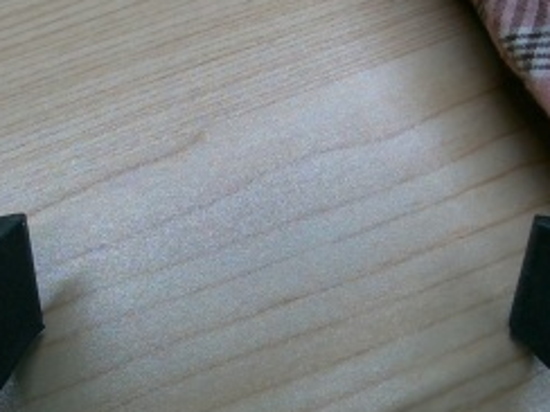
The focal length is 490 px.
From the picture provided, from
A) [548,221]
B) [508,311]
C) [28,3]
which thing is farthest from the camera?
[28,3]

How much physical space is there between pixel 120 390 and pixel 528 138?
106 millimetres

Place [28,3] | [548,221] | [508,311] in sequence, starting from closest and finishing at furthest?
1. [548,221]
2. [508,311]
3. [28,3]

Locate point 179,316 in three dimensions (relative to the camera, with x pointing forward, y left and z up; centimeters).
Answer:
(9.5, 1.9, -2.2)

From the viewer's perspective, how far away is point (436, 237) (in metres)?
0.107

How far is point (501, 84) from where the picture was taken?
127 mm

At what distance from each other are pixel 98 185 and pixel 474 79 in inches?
3.74

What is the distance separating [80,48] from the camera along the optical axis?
12.4 cm

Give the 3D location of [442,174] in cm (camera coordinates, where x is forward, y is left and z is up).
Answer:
(11.4, -3.7, 0.7)

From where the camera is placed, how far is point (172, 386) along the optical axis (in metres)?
0.089

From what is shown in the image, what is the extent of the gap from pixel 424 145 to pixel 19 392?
0.101m

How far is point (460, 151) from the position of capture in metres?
0.117

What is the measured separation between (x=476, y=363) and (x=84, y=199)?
0.286ft

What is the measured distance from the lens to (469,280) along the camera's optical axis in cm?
10.3

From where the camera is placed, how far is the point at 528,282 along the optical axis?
0.272 feet

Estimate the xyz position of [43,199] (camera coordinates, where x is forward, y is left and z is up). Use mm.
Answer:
(104, 51, 2)

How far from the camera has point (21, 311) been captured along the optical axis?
7.7cm

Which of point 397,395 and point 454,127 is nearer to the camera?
point 397,395

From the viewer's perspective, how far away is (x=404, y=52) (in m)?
0.130

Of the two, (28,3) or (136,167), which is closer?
(136,167)

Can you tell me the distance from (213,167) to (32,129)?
0.044 metres

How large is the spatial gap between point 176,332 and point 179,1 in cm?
9.0

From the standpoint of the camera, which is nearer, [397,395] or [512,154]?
[397,395]
